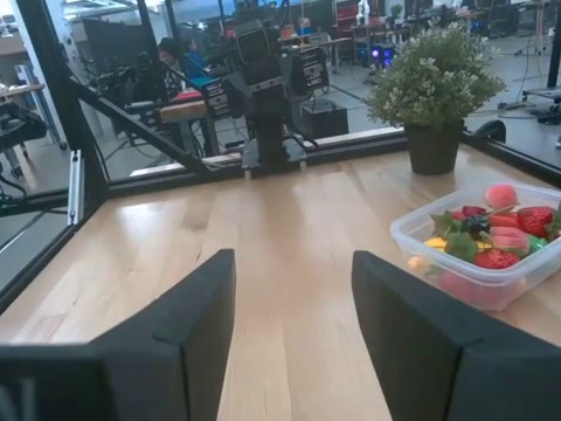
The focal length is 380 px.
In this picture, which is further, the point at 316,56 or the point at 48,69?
the point at 48,69

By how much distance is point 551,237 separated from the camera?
0.358 metres

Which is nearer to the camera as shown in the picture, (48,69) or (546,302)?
(546,302)

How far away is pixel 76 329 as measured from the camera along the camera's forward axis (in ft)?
1.258

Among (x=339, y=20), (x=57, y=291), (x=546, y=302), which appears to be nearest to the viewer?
(x=546, y=302)

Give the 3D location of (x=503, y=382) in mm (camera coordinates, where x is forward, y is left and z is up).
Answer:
(52, -30, -23)

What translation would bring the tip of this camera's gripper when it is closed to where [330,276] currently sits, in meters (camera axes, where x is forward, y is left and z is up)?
(0.299, -0.048, -0.053)

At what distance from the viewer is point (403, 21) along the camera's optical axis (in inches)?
177.02

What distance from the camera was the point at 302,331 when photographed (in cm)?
33.7

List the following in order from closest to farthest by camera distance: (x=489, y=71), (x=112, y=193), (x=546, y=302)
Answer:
1. (x=546, y=302)
2. (x=489, y=71)
3. (x=112, y=193)

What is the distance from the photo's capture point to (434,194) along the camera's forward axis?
554 mm

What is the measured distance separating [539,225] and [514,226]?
0.022m

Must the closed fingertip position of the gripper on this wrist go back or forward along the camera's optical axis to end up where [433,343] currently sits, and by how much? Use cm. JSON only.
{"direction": "back", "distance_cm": 4.2}

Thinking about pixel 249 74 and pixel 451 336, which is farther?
pixel 249 74

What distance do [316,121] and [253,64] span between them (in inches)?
87.16

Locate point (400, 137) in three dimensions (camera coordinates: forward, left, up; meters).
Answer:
(0.777, -0.242, 0.149)

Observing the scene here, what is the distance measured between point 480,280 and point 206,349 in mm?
284

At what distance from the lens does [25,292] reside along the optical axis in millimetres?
467

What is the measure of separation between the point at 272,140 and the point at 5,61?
511.6 cm

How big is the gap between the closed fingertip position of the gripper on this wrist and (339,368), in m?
0.216

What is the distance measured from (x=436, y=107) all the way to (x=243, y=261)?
0.336 meters

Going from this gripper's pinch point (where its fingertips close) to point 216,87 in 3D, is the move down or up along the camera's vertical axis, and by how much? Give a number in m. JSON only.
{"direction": "up", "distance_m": 0.202}

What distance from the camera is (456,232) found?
37.1 cm

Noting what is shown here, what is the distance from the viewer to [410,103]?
0.533m

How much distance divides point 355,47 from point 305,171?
14.424 feet

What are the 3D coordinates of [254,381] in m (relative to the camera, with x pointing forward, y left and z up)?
(0.294, 0.021, -0.134)

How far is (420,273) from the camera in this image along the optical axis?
0.375 metres
